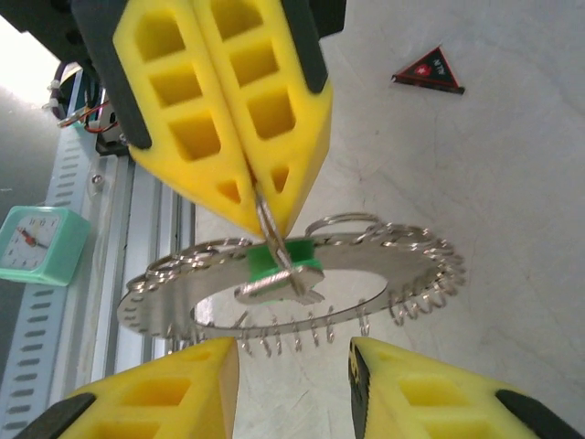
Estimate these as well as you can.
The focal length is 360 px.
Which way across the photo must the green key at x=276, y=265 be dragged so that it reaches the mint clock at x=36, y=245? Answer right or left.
Left.
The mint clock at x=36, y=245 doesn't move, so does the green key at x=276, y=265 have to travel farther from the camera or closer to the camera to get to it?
Farther.
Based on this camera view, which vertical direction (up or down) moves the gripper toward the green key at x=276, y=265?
Up.
